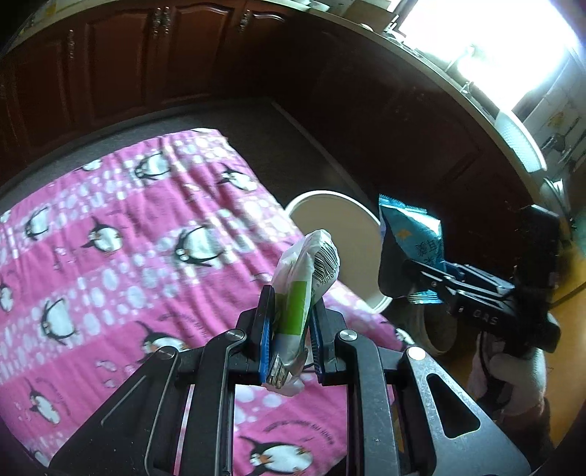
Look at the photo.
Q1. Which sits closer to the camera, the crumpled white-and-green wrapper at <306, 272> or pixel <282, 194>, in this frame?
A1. crumpled white-and-green wrapper at <306, 272>

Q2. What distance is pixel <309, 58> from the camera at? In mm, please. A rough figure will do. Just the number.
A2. 1002

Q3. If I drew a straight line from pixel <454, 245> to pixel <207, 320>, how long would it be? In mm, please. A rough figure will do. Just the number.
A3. 1118

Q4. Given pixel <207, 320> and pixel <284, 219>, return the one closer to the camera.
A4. pixel <207, 320>

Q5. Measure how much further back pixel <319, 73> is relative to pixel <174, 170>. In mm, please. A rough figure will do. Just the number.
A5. 759

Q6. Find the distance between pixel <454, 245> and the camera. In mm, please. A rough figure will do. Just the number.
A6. 888

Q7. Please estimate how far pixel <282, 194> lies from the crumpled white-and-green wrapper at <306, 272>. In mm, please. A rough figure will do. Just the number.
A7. 983

